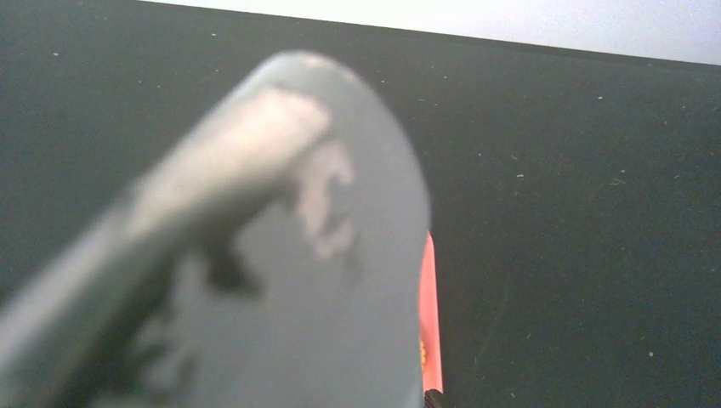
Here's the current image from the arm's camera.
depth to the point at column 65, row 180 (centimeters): 32
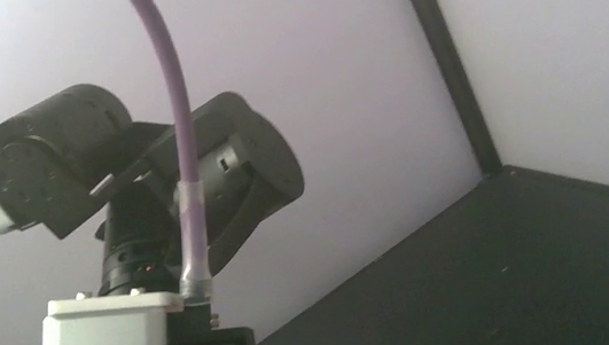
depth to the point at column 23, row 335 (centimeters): 70
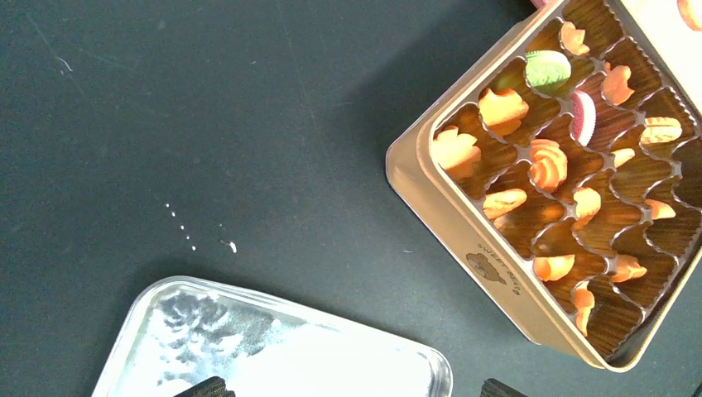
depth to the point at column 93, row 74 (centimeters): 19
